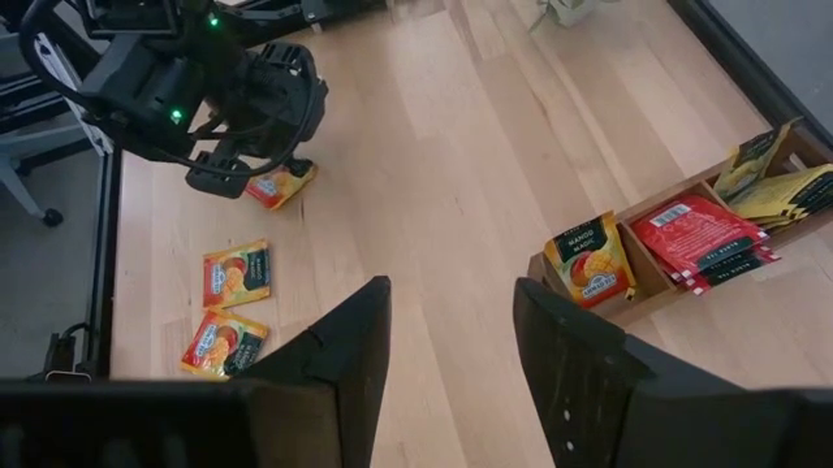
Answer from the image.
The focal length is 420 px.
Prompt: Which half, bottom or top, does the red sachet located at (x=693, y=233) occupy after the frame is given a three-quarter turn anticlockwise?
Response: bottom

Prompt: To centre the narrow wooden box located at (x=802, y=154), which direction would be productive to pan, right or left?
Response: right

